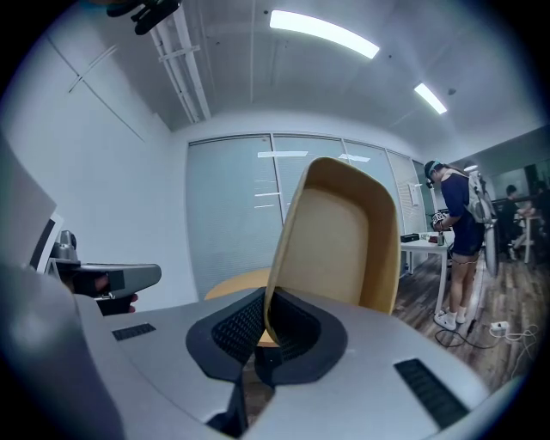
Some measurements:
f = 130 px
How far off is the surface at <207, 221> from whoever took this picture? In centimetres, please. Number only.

129.2

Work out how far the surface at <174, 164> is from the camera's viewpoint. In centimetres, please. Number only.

123.0

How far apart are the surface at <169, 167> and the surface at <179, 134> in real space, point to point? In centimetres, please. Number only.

48.0

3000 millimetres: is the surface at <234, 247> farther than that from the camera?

No.

